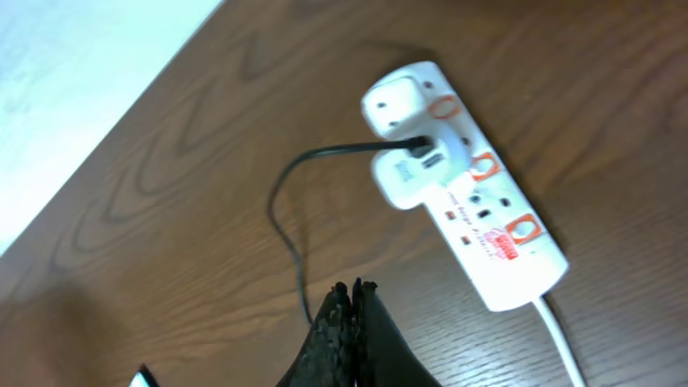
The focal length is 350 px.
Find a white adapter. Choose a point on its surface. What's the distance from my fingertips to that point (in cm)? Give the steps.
Where the fingertips would meet: at (340, 319), depth ≈ 9.5 cm
White adapter: at (455, 178), depth ≈ 27.1 cm
Forward = object depth - fingertip depth = 27.1 - 9.5 = 17.6 cm
Right of the fingertips ≈ 8.9 cm
Down from the fingertips ≈ -4.5 cm
Distance = sqrt(forward^2 + right^2 + down^2) = sqrt(17.6^2 + 8.9^2 + (-4.5)^2) = 20.2 cm
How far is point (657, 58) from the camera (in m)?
0.235
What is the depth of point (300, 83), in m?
0.362
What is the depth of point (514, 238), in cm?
25.6
